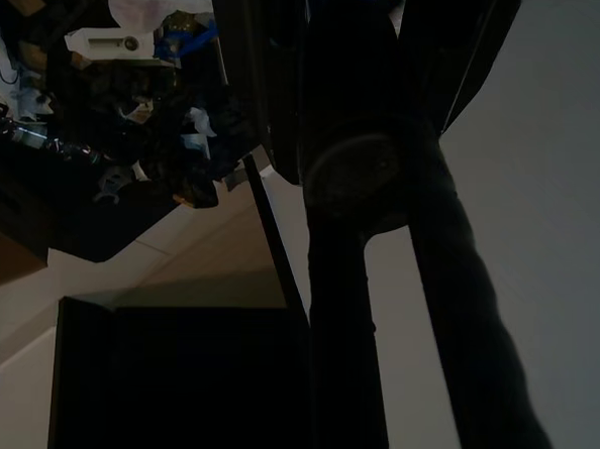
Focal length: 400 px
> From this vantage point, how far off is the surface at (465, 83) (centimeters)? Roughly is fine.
approx. 7 centimeters
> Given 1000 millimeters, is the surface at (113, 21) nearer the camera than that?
yep
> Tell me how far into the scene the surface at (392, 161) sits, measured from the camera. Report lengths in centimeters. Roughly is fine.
approx. 6 centimeters
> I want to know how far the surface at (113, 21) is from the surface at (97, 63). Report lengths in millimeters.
approx. 67 millimeters
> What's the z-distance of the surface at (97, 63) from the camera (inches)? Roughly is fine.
approx. 25 inches
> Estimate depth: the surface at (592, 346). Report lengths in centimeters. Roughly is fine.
approx. 43 centimeters
